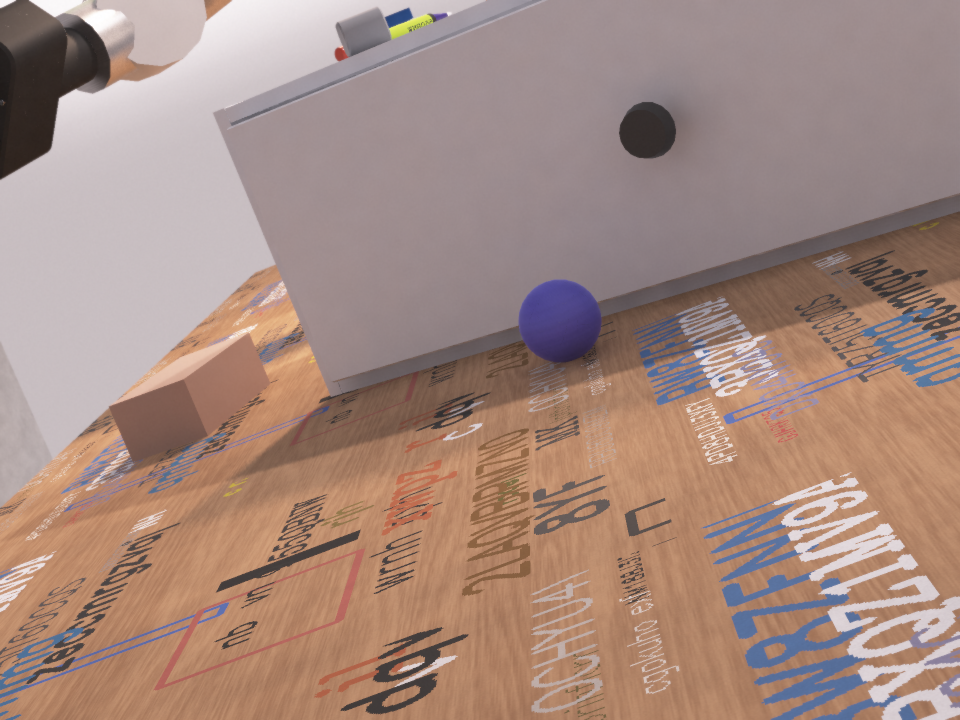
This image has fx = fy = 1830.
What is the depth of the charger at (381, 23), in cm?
102.5
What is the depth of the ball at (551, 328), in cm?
88.1
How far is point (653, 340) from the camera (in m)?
0.851
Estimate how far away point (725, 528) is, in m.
0.536
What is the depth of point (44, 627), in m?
0.762
